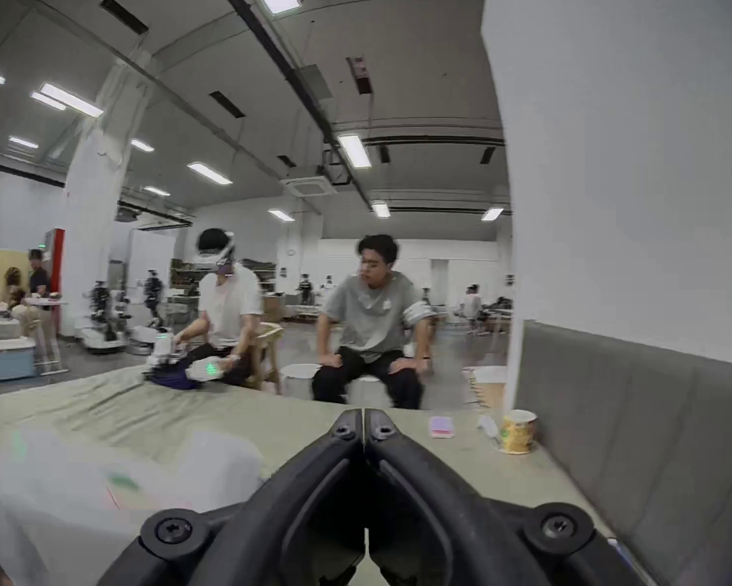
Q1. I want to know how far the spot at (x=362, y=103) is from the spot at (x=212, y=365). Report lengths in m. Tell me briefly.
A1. Roughly 6.16 meters.

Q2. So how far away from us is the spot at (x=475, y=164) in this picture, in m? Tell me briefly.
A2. Estimated at 7.38 meters.

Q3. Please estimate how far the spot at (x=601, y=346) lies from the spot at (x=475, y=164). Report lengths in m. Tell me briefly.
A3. 8.40 meters

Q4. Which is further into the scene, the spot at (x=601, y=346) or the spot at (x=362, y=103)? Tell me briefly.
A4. It's the spot at (x=362, y=103).

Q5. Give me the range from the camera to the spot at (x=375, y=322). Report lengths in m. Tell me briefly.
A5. It's 1.58 meters away.

